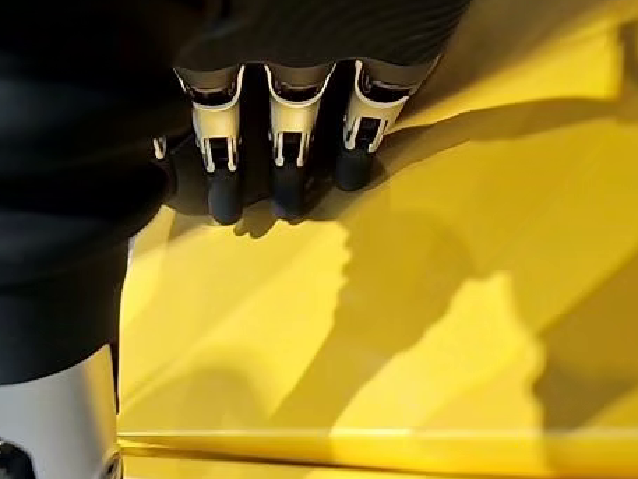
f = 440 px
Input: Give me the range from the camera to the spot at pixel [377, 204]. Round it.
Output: 14 centimeters.
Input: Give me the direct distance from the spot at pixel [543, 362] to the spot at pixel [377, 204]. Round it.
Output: 7 centimeters.
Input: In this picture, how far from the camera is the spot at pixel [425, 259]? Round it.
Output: 12 centimeters.
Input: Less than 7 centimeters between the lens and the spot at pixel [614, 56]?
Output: No.
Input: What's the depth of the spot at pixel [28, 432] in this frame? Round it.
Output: 6 centimeters.
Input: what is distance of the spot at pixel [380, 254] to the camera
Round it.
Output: 13 centimeters.
